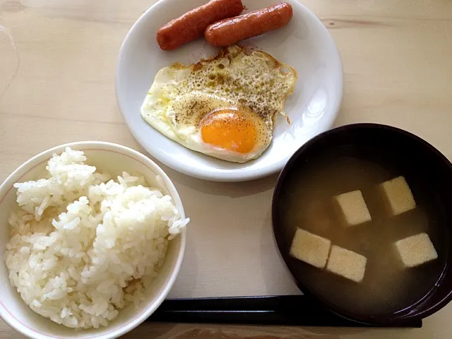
- Looking at this photo, what's the depth of the tofu cube at (416, 250) (inches)? Leave out the unit.
= 17.0
- Compare the depth of the fried tofu piece at (347, 263) and the fried egg. Which is farther?
= fried egg
- what is distance of the surface at (39, 221) to the camera
(in inches) Leave out the unit.
= 16.7
